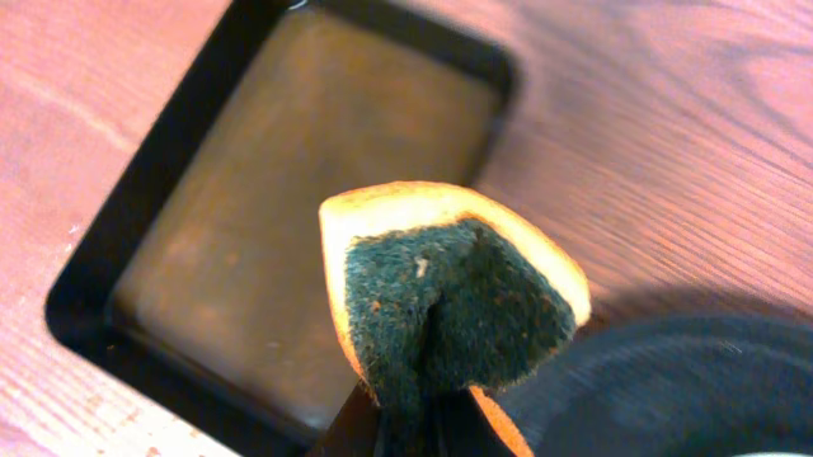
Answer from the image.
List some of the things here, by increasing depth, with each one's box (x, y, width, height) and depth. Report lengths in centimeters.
1. black round plate: [495, 316, 318, 141], 24.1 cm
2. black rectangular tray: [46, 0, 470, 456], 24.4 cm

